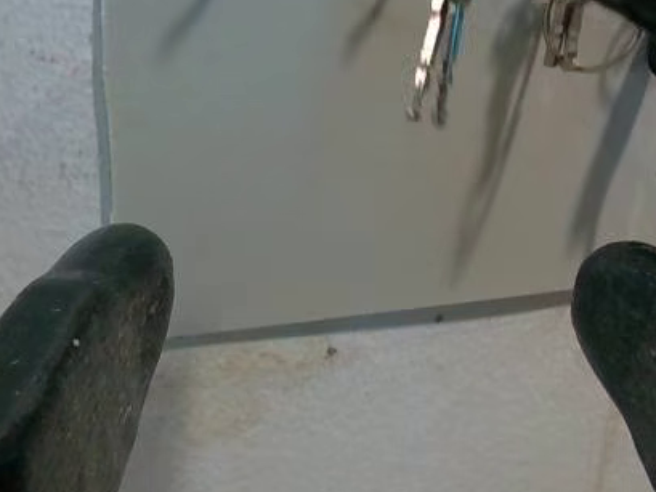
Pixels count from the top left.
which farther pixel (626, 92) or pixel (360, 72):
pixel (626, 92)
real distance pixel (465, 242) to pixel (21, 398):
9.7 inches
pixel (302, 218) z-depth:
10.1 inches
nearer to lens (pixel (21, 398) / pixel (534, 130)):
pixel (21, 398)
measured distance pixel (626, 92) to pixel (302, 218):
6.2 inches
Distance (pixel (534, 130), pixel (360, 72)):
3.4 inches
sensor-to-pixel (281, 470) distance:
12.0 inches
